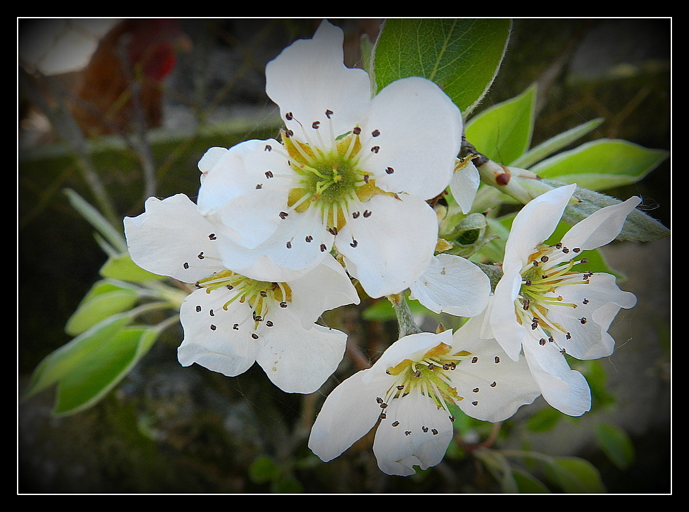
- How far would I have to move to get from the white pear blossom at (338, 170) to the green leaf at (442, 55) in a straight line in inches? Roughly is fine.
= 1
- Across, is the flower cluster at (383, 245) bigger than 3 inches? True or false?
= false
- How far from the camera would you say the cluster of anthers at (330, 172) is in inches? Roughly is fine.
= 3
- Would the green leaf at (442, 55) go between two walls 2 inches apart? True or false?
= true
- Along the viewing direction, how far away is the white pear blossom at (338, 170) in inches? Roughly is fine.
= 3
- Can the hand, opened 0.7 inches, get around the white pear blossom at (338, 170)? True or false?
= false
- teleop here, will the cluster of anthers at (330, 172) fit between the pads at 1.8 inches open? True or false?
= true
